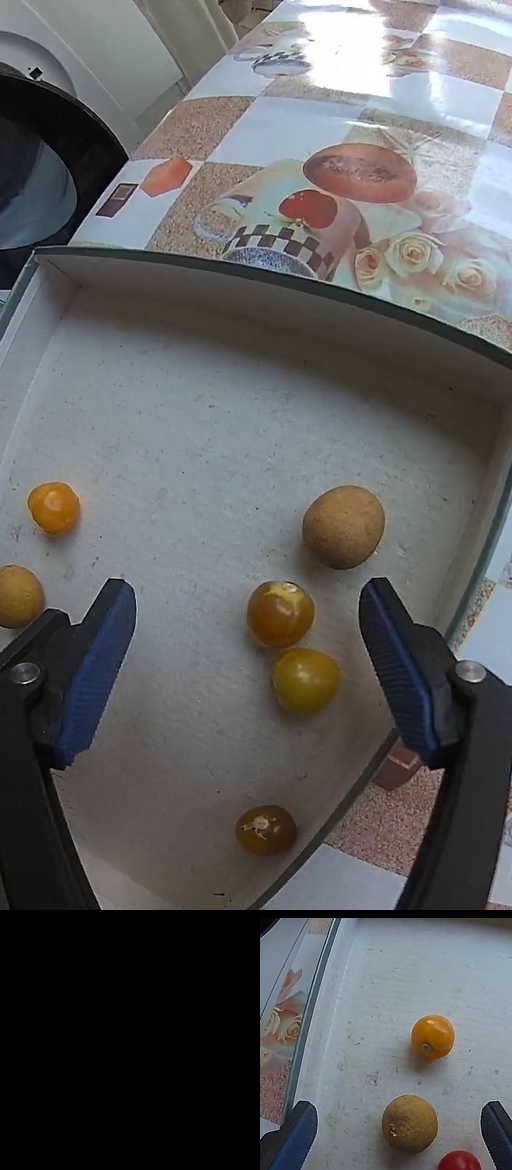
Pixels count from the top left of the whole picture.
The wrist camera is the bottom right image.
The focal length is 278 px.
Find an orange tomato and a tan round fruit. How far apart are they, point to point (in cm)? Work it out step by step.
Orange tomato: pixel (432, 1037), depth ≈ 12.9 cm
Tan round fruit: pixel (409, 1124), depth ≈ 11.7 cm
Offset in the image plane ≈ 3.9 cm
Depth offset = 12.9 - 11.7 = 1.2 cm
Total distance = √(offset in the image plane² + depth offset²) = √(3.9² + 1.2²) = 4.1 cm
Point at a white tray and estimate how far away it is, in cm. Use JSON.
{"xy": [486, 958], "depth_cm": 15.8}
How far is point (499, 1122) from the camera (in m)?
0.095
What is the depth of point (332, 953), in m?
0.136
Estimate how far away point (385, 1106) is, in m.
0.139
